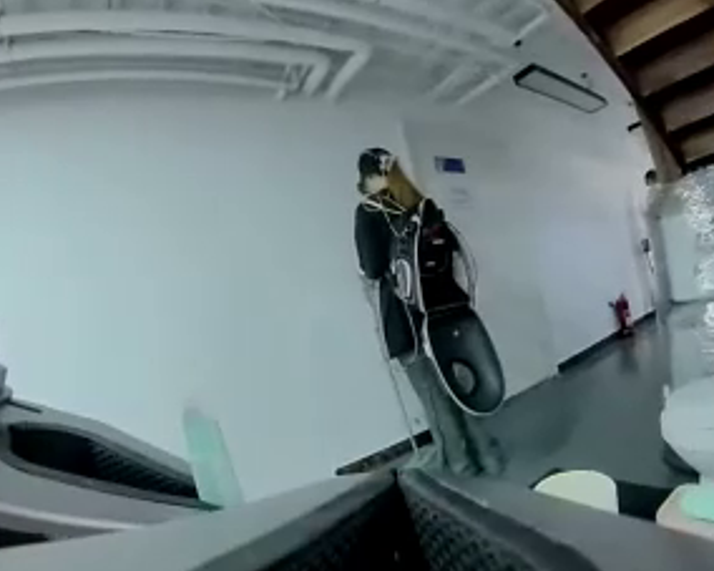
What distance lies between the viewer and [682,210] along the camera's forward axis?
1.008m

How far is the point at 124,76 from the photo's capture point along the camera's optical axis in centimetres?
166.2

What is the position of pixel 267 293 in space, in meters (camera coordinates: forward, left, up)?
(1.975, 0.468, -0.040)

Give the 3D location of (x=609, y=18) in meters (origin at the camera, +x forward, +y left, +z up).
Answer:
(1.297, -1.139, 1.243)

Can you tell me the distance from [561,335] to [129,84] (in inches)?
138.66

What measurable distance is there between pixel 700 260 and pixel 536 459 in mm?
1186

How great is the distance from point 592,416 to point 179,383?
2.224 m

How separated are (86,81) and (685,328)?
2.934 metres

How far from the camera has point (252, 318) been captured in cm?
192.6

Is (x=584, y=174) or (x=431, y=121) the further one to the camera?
(x=584, y=174)

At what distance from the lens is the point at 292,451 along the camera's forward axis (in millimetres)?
1919

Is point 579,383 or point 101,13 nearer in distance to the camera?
point 101,13

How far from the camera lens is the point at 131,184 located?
68.70 inches

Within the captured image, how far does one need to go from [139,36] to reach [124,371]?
1579 millimetres

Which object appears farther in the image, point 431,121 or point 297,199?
point 431,121

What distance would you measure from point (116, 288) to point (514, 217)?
2.699 meters

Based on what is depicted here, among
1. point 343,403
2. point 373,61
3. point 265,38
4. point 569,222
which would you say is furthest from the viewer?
point 569,222

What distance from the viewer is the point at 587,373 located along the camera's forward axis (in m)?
2.647

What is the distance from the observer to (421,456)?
2104 mm

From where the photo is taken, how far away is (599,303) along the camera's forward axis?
10.540ft

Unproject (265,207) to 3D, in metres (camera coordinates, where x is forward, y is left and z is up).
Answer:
(2.024, 0.502, 0.421)

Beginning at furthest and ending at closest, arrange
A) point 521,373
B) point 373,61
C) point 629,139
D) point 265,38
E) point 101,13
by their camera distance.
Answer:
point 629,139 > point 521,373 > point 373,61 > point 265,38 > point 101,13

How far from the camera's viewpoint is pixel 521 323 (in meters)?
2.714
